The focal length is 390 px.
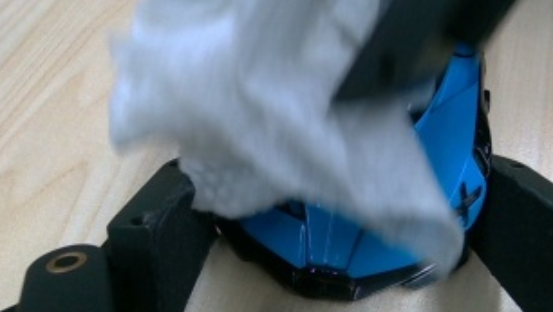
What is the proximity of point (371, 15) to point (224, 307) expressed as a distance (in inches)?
3.06

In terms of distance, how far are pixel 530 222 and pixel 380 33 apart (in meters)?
0.04

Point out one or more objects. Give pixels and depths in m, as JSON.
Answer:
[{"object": "small blue toy car", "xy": [456, 128], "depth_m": 0.080}]

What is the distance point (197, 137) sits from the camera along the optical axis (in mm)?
67

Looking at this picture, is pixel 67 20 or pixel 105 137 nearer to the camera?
pixel 105 137

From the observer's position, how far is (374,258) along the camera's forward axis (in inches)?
3.04

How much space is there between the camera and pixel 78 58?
14.7 centimetres

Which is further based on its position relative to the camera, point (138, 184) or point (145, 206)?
point (138, 184)

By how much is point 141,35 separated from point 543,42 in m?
0.13

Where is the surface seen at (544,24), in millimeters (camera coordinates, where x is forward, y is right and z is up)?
(129, 94, 46)

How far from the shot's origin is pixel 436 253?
7.0 cm

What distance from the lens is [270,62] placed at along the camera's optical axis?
0.222 feet

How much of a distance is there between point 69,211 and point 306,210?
7.7 centimetres

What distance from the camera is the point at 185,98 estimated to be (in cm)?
6.9

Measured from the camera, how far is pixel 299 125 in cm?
6.8

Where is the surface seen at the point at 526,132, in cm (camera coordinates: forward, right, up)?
(11.2, 7.5, 0.7)

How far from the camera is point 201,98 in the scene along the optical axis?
2.69 inches
